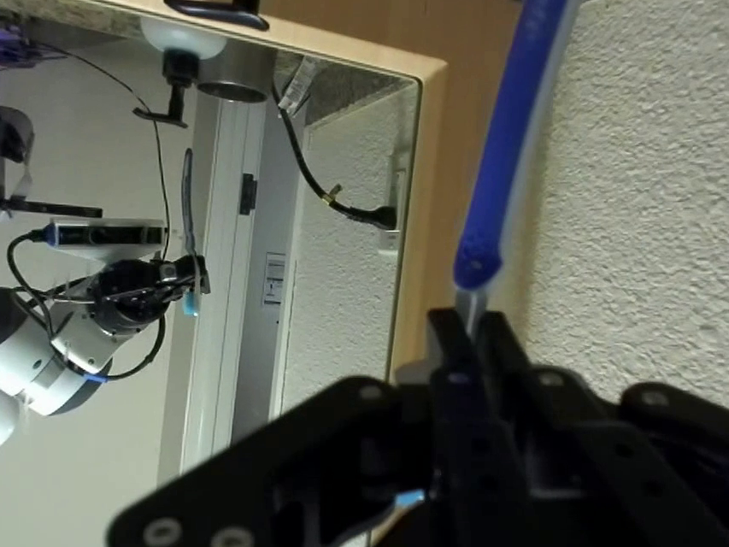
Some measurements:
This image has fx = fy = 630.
[INFO] depth reading for pixel 343,248: 0.81 m
[INFO] pixel 651,304 / pixel 686,250 distance: 0.04 m
[INFO] depth order pixel 402,246 vs pixel 686,250 - farther: pixel 402,246
[INFO] nearer of pixel 651,304 and pixel 79,114: pixel 651,304
[INFO] pixel 76,423 camera depth: 2.37 m
[INFO] sensor-to-pixel 260,397 distance: 1.96 m
